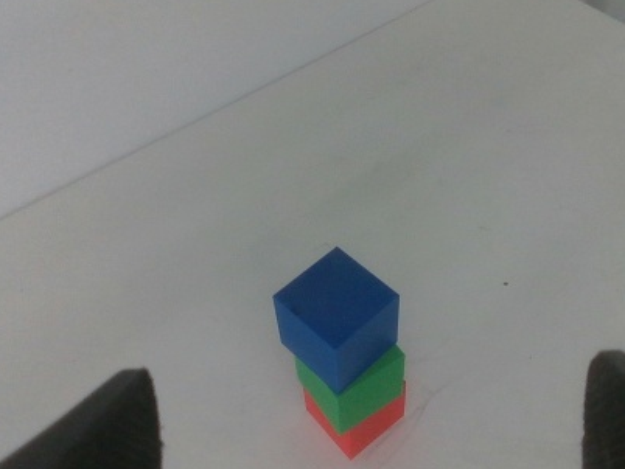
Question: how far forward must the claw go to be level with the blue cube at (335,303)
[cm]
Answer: 24.0 centimeters

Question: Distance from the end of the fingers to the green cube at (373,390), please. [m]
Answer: 0.313 meters

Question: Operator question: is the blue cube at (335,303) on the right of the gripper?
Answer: nope

